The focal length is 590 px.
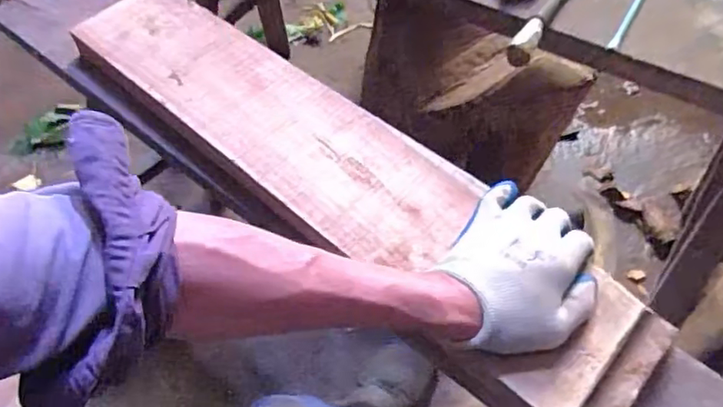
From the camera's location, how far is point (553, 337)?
43.8 cm

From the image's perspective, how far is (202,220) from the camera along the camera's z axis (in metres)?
0.354

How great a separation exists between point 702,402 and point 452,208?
0.794 feet

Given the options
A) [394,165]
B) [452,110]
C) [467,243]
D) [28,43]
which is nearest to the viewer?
[467,243]

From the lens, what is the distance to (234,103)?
2.020 ft

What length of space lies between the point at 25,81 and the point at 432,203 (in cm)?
124.9

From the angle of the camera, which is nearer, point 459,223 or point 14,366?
point 14,366

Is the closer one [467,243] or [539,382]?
[539,382]

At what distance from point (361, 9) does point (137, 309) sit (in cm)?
131.1

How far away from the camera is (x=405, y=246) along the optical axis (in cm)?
51.3

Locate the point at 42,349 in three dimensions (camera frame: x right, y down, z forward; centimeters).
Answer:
(-16.0, 7.3, 28.0)

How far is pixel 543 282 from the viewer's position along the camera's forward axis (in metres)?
0.449

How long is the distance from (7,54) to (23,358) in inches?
53.28

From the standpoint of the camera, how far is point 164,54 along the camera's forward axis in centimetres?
65.7

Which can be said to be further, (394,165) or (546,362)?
(394,165)

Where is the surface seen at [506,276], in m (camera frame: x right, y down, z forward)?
(0.109, 0.055, 0.456)

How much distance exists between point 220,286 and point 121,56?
433 millimetres

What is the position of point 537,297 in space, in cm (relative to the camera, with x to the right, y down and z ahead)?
(12.8, 6.9, 44.3)

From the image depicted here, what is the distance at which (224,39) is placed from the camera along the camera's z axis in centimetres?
66.3

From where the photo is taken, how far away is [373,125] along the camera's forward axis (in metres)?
0.600

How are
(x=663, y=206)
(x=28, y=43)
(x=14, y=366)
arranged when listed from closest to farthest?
(x=14, y=366) → (x=28, y=43) → (x=663, y=206)

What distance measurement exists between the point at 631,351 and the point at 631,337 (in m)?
0.013

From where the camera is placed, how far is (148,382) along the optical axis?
0.926 meters
